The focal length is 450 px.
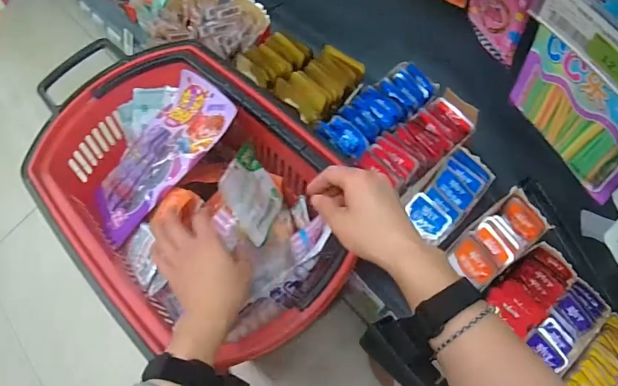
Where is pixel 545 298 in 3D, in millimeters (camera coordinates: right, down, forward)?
(313, 127, 514)

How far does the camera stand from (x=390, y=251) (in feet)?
1.136

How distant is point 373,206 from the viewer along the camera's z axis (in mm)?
372

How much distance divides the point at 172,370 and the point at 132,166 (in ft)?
1.288

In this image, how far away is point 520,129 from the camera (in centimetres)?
71.6

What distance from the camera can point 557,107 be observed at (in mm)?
442

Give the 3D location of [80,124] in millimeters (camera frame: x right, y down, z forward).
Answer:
(-344, -117, 613)

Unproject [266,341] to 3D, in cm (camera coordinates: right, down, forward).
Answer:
(-4.6, 15.8, 45.5)

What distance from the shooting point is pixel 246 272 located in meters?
0.416

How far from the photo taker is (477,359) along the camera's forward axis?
0.287m

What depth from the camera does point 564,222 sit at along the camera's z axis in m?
0.688

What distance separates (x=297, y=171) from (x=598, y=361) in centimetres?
49.2

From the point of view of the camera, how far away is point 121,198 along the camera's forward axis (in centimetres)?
62.2

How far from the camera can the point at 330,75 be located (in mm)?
655
